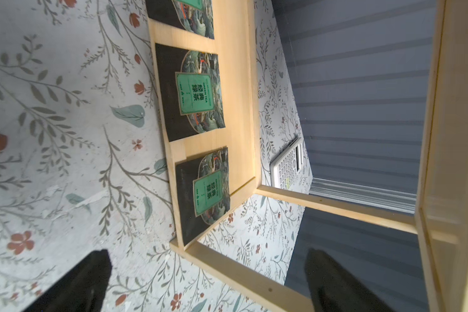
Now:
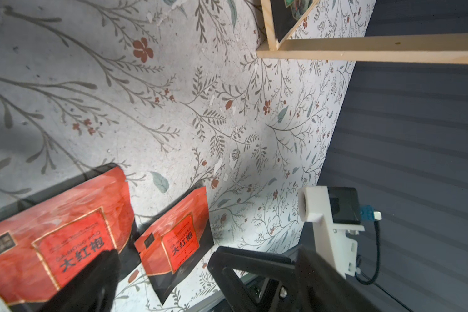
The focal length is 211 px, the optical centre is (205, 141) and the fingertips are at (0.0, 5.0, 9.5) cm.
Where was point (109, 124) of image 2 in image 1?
out of view
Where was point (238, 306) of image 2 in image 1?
out of view
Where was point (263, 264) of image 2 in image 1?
out of view
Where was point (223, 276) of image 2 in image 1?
out of view
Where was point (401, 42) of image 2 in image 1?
[272, 290]
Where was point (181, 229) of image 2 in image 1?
out of view
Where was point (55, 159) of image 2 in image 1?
out of view
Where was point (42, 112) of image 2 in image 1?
out of view
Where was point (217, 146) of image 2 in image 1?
out of view
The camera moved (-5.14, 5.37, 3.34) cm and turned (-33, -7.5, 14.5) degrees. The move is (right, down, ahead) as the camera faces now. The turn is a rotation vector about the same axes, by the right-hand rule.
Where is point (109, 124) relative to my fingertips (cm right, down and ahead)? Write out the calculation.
In image 1: out of view, so can't triangulate
Depth ≈ 13.3 cm
Right of the camera = (x - centre x) * depth / focal length = (109 - 205) * 13.3 / 211 = -6.1 cm
Down from the camera = (y - centre y) * depth / focal length = (124 - 141) * 13.3 / 211 = -1.1 cm
From the fingertips = (right, down, depth) - fingertips = (-6.1, -1.1, 13.3) - (0.0, 5.0, 9.5) = (-6.1, -6.1, 3.8) cm
Between the fingers? no
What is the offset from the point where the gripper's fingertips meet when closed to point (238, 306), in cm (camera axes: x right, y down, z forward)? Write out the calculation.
In image 1: out of view, so can't triangulate
Depth ≈ 18.4 cm
Right of the camera ≈ 2.9 cm
Down from the camera ≈ 13.5 cm
From the fingertips = (right, down, depth) - fingertips = (2.9, 13.5, 18.4) - (0.0, 5.0, 9.5) = (2.9, 8.5, 8.9) cm
Between the fingers? no
